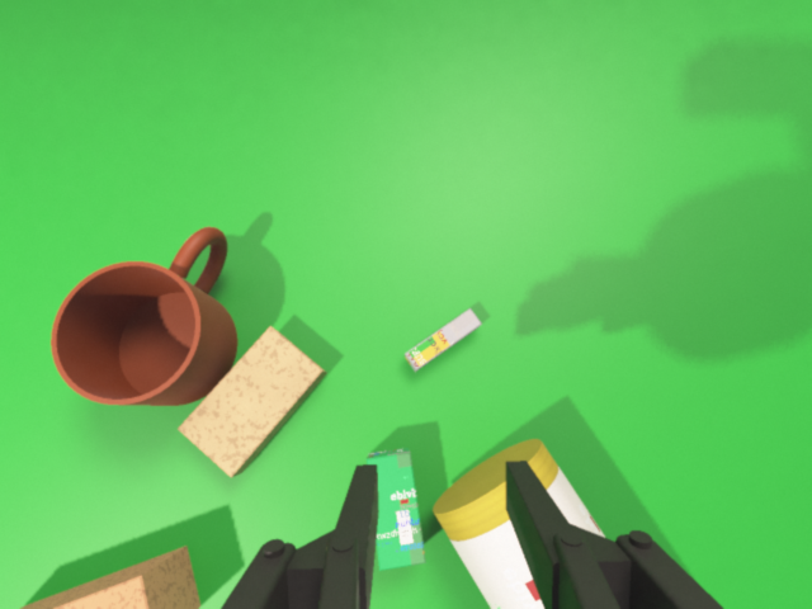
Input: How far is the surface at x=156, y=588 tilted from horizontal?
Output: 90°
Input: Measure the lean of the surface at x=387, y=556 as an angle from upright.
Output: 90°
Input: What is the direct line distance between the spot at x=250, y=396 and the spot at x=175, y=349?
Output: 6.2 centimeters
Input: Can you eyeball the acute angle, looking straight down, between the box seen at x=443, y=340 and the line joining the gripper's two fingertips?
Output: 34°
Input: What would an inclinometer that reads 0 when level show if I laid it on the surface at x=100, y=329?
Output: 90°
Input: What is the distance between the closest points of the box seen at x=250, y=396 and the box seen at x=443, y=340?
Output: 4.9 centimeters
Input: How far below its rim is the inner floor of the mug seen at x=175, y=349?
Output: 5.6 centimeters
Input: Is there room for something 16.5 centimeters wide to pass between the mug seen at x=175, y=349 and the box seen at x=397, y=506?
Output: no
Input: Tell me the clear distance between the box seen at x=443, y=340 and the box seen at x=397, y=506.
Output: 4.6 centimeters
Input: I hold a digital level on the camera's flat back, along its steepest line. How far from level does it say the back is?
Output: 13°
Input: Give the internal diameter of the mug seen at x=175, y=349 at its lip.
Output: 6.9 centimeters
